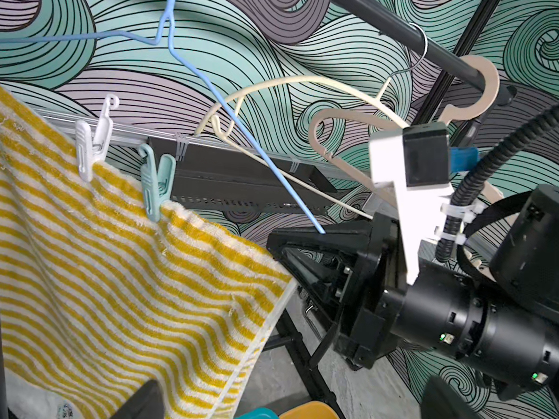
Turning the image 90 degrees counterclockwise, in which half would the white clothespin located at <90, 145> land, bottom or top?

Bottom

Drag the cloth located at <131, 301> horizontally toward the nearest side edge of the frame. Which of its sides is at the front, left or right?

Left

